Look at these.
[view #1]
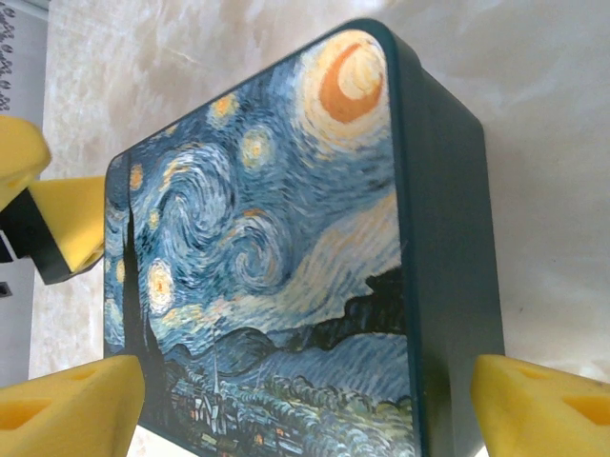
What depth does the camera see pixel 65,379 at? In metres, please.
roughly 0.077 metres
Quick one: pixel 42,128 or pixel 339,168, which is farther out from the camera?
pixel 42,128
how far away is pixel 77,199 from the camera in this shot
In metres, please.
roughly 0.214 metres
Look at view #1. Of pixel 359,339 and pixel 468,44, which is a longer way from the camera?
pixel 468,44
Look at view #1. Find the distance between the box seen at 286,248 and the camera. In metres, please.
roughly 0.107 metres
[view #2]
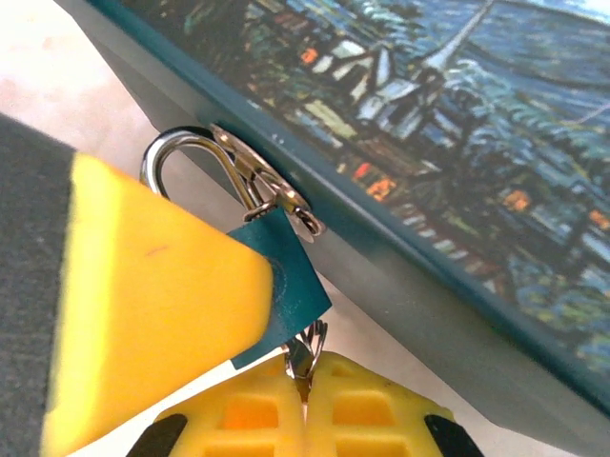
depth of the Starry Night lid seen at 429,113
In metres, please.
roughly 0.063 metres
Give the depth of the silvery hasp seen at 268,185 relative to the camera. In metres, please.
roughly 0.073 metres
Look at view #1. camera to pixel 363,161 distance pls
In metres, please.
roughly 0.091 metres
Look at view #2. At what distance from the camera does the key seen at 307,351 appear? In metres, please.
roughly 0.084 metres
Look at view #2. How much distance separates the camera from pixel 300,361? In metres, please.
roughly 0.083 metres
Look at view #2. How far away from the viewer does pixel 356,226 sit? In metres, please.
roughly 0.064 metres
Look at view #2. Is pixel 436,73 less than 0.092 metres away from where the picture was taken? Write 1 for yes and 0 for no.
1
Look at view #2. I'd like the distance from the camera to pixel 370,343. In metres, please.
roughly 0.127 metres
